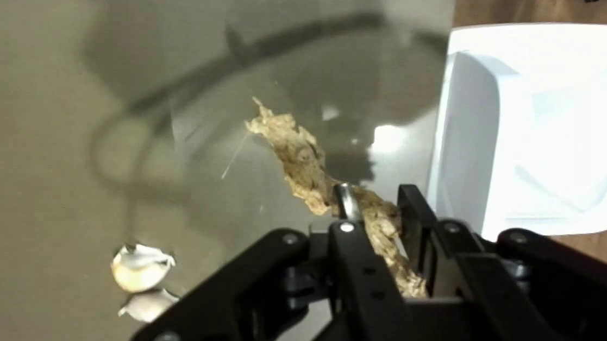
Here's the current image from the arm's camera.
Operator: What's nearer the camera in this picture, the surface at (474, 120) or the brown paper seen at (301, 159)?
Robot: the brown paper seen at (301, 159)
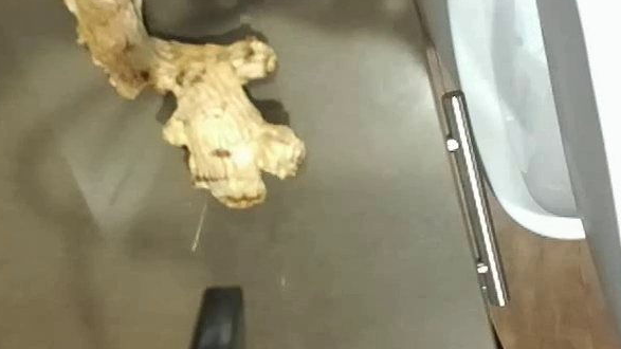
Operator: What's nearer the camera in this picture, the surface at (494, 336) or the ginger root seen at (213, 107)?
Robot: the ginger root seen at (213, 107)
